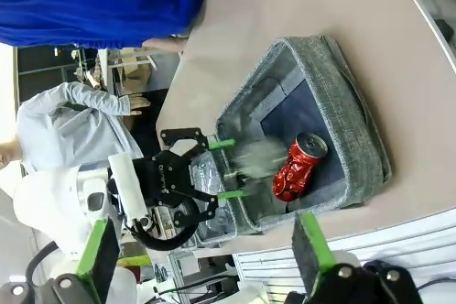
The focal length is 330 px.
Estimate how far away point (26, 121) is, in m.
1.27
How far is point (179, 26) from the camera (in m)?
0.84
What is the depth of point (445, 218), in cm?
41.1
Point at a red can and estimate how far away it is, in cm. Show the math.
Position in the image: (297, 165)
Edges: (286, 160), (312, 175)
Apparent size = sqrt((312 - 286)^2 + (175 - 160)^2) = 30 px
Real size ≈ 4.5 cm
Depth = focal length * real size / apparent size = 330 * 4.5 / 30 = 49.5 cm
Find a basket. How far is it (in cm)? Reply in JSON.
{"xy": [352, 105], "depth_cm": 36.5}
